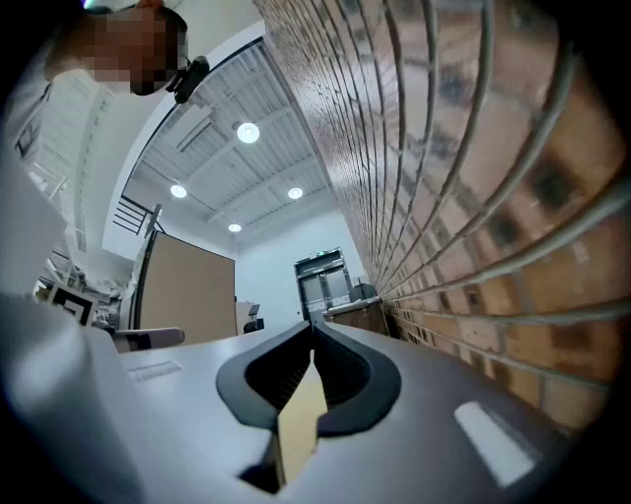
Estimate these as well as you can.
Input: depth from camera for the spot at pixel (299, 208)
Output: 6.04m
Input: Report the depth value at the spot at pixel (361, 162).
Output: 0.51m
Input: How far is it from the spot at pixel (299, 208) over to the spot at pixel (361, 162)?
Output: 5.75m
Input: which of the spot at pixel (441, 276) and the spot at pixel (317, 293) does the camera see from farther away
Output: The spot at pixel (317, 293)
